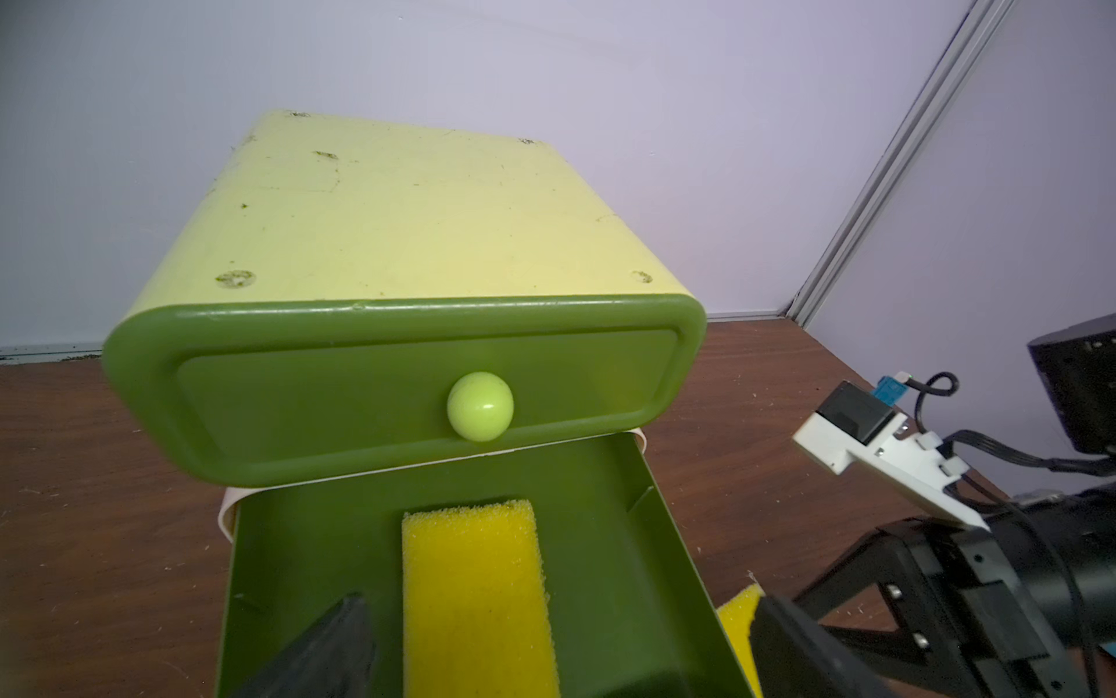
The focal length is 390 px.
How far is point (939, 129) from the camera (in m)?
0.517
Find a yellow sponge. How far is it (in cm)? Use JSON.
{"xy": [478, 648], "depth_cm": 16.7}
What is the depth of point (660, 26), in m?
0.370
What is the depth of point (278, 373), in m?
0.119
